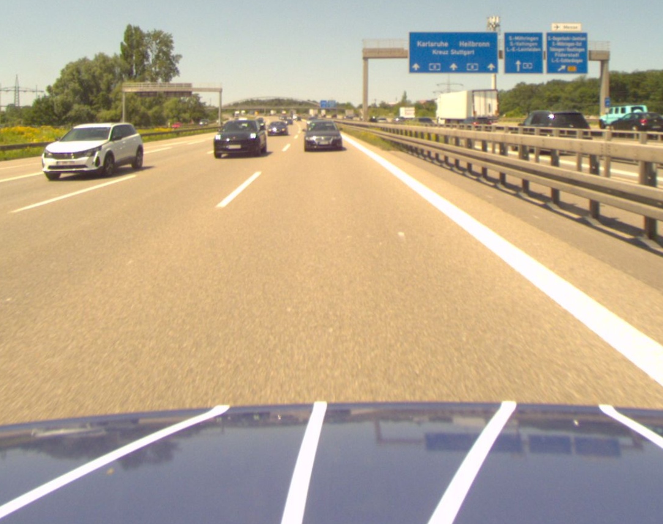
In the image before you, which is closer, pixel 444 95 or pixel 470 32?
pixel 470 32

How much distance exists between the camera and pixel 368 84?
5373 centimetres

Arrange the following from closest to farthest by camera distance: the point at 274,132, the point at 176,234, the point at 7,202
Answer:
the point at 176,234
the point at 7,202
the point at 274,132

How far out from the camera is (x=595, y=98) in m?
54.8

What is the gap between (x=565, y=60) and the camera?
2081 inches

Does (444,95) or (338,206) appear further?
(444,95)

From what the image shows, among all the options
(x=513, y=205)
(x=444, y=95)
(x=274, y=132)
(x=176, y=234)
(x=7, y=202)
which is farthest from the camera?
(x=444, y=95)

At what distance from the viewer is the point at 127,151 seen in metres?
17.6

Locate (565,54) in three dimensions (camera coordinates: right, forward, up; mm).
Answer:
(23478, 52742, 20321)

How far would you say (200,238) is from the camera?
8066 mm

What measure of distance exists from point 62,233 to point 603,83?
58340 mm

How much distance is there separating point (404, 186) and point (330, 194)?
2036mm

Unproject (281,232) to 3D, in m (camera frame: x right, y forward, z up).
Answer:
(-0.73, 8.34, 0.45)

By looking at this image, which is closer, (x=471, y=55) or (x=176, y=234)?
(x=176, y=234)

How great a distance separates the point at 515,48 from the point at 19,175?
48033mm

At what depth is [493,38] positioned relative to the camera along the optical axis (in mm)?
52375

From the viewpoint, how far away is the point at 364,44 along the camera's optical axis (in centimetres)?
5345

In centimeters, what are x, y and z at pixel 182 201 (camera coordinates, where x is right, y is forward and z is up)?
(-310, 1163, 126)

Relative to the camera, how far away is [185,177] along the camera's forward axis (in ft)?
54.2

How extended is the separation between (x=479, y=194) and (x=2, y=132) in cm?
3963

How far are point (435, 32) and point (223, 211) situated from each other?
4882 centimetres

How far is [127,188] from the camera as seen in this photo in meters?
14.2

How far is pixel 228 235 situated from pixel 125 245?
1411mm
